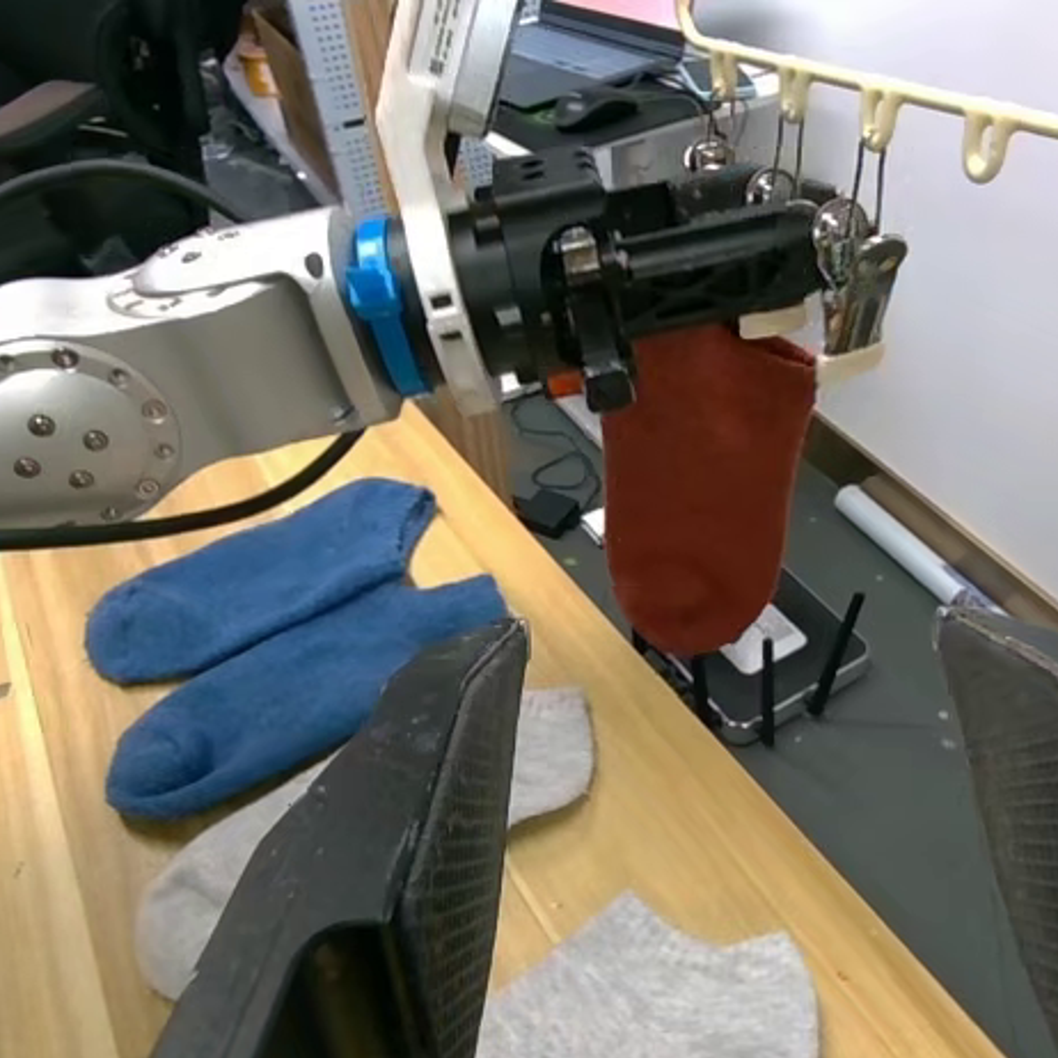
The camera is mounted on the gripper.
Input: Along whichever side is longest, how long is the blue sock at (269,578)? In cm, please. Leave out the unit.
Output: 20.0
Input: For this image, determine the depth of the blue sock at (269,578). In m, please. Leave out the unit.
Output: 0.502
